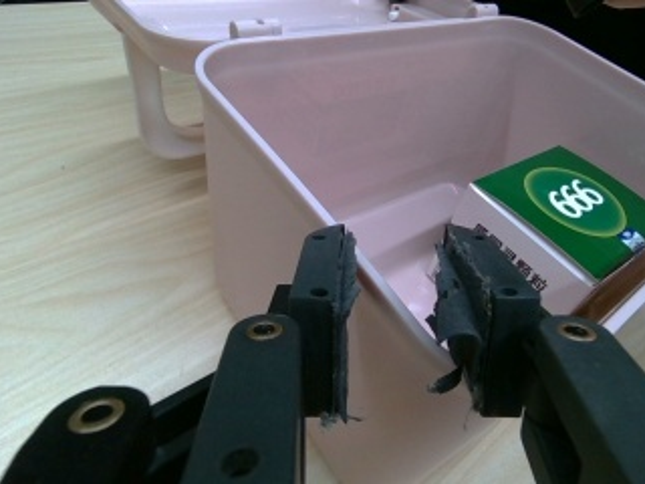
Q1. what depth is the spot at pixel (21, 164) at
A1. approx. 0.290 m

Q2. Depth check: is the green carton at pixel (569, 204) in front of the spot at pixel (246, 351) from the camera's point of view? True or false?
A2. false

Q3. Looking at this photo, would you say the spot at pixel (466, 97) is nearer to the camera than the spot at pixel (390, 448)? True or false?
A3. false

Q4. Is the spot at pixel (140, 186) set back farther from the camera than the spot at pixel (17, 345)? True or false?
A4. true

